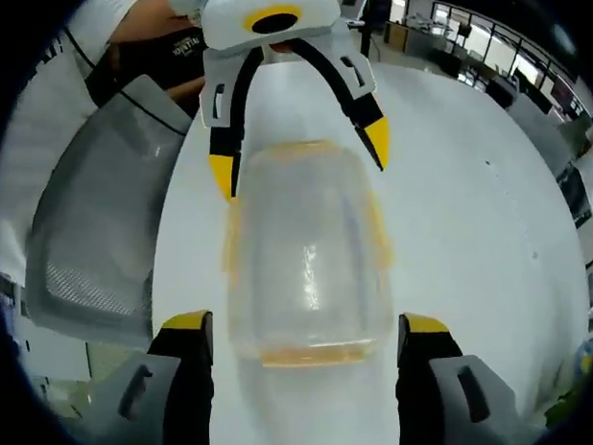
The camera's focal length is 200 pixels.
If I'm looking through this camera, how far away is the yellow latch at (313, 356)? Use inches. Round it.
6 in, roughly.
Out of point (258, 70) and point (194, 289), which one is the farther away?
Point (258, 70) is the more distant one.
How far off is point (413, 285) from whoever took this picture? Use inches. Round it.
I'd estimate 7 in.
From where this photo was taken, how far away is point (205, 300)? Use inches. Round it.
About 7 in from the camera.
Estimate, in the real 3D scene, the distance from the yellow latch at (313, 356) to point (214, 355). Use inches. Round it.
Close to 4 in.
checking depth order, point (214, 355) or point (201, 307) nearer the camera?
Point (214, 355) is in front.
